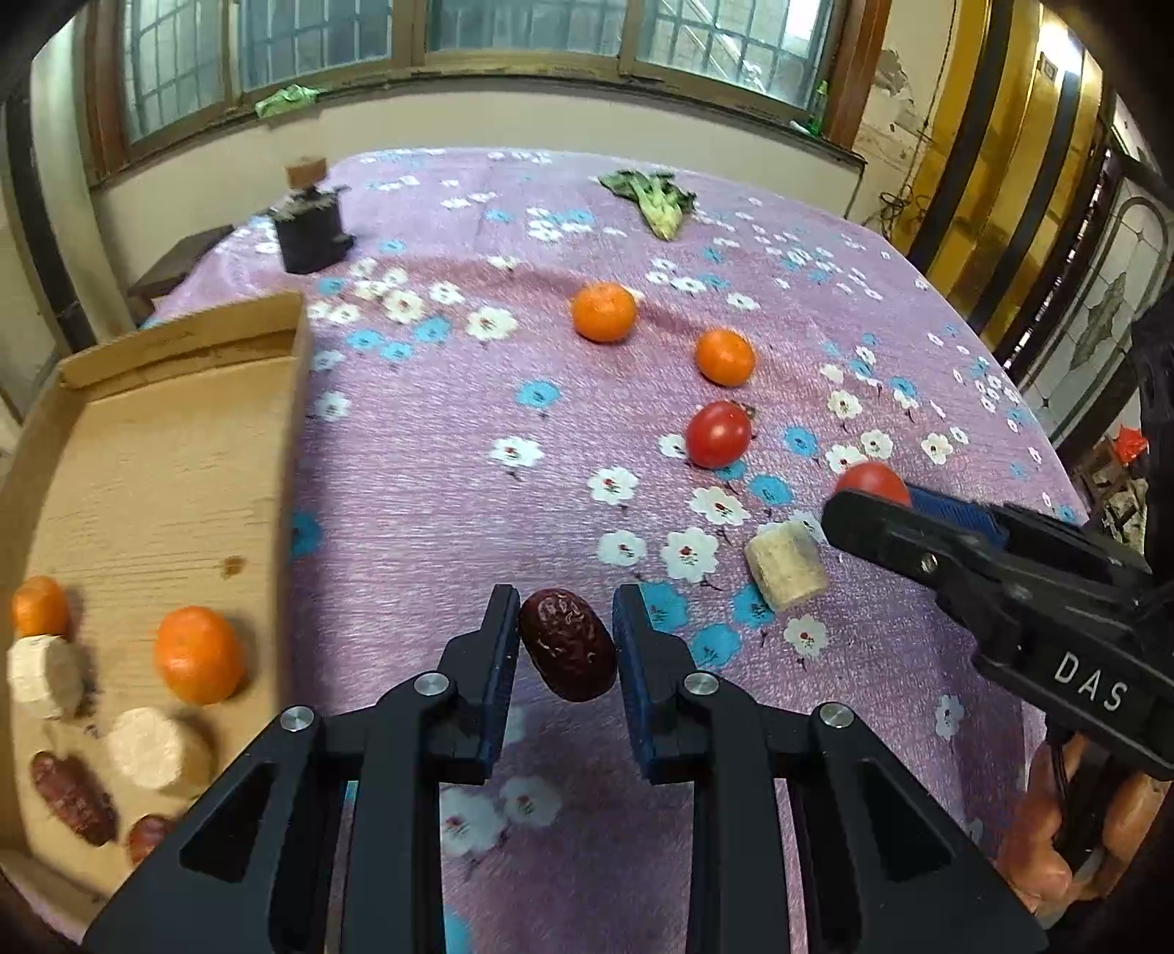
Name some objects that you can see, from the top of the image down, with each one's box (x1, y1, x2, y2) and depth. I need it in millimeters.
beige cylindrical piece: [285, 157, 327, 191], 236 mm
green leafy vegetable: [599, 170, 696, 241], 372 mm
small orange fruit: [571, 283, 637, 343], 233 mm
small orange fruit: [695, 329, 756, 387], 226 mm
red cherry tomato: [685, 401, 751, 469], 188 mm
red cherry tomato: [835, 461, 912, 507], 117 mm
beige cylindrical piece: [744, 522, 829, 613], 152 mm

